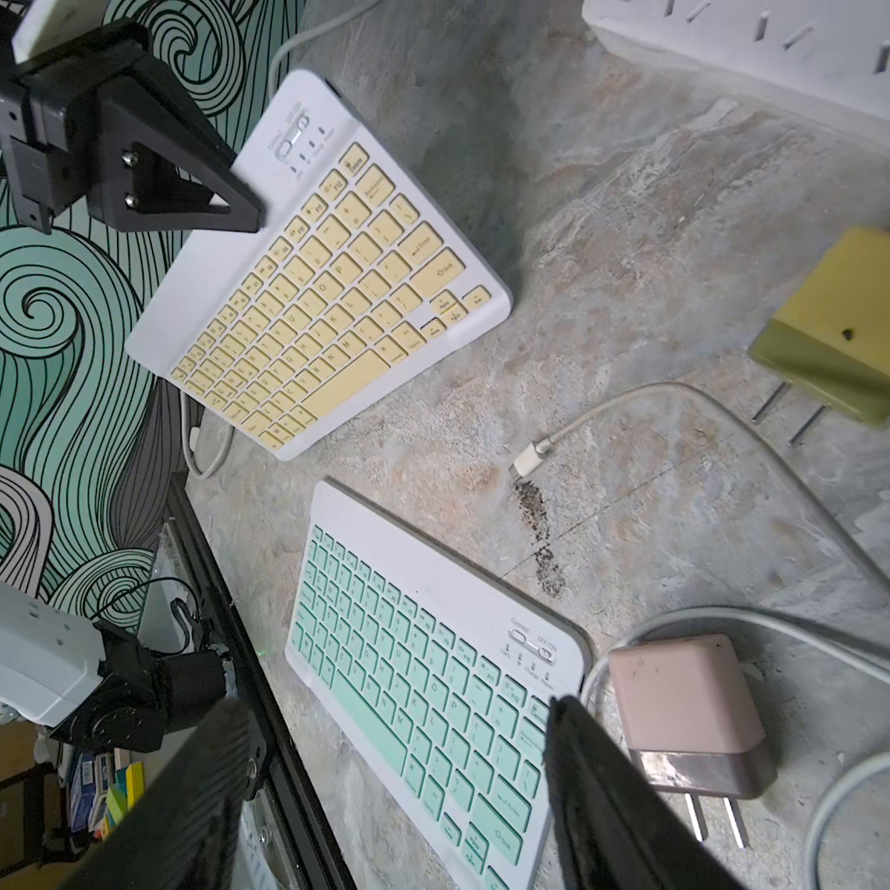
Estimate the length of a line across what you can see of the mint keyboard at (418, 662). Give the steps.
Real size ≈ 23.3 cm
Edges: (315, 526), (544, 826)
Size in pixels = sqrt((544 - 315)^2 + (826 - 526)^2) = 377 px
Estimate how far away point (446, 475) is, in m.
0.302
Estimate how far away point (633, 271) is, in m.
0.223
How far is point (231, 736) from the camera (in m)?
0.092
